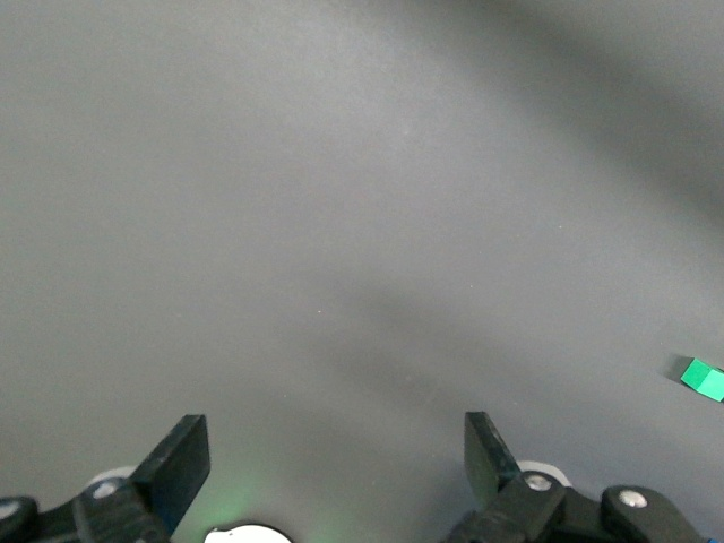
1. Report the depth value at the green cube near (700, 379).
~58.6 centimetres
2. Guess how far pixel (439, 184) is from the lens.
~56.7 centimetres
3. What depth does the camera see pixel (292, 127) at?
~56.6 centimetres
4. Range to pixel (660, 285)?
~57.3 centimetres
5. Could you tell me how far apart pixel (292, 127) and pixel (660, 285) really are?
~52.4 centimetres
6. between pixel (502, 393) and pixel (320, 24) which is further from camera
pixel (502, 393)
